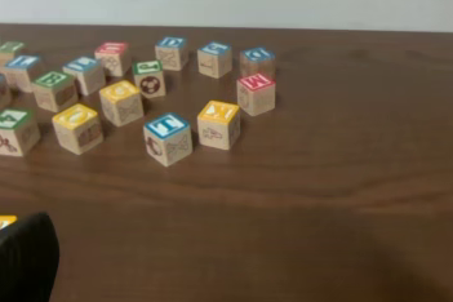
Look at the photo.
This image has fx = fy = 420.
The axial distance from the jaws to the cube at x=167, y=133 is 9.2in.
Measured against the claw, the cube at x=167, y=133 lies left.
